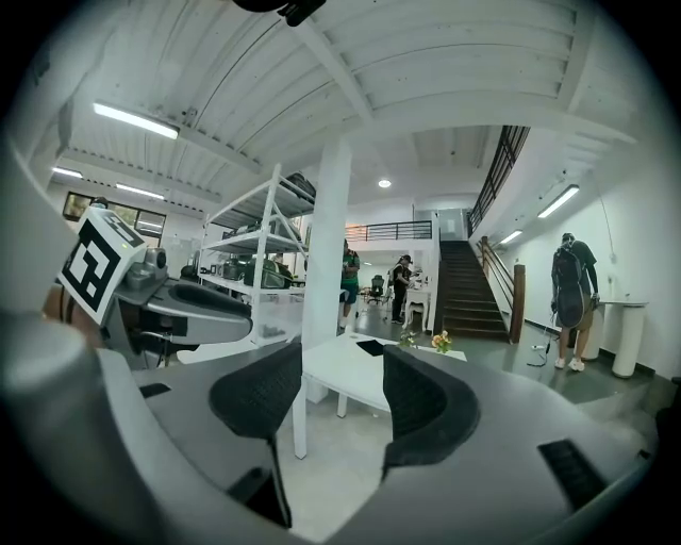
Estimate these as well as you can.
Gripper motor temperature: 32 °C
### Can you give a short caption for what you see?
Gripper view of a white-walled workshop

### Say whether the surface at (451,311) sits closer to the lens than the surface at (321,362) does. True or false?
False.

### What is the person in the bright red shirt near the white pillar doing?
The person near the white pillar is wearing a green shirt, not a red one.

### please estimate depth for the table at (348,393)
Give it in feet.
1.7

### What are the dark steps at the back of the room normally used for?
Walking up or down between floors

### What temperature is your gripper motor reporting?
32 °C

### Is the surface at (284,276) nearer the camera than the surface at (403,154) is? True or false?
True.

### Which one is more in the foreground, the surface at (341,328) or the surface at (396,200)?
surface at (341,328)

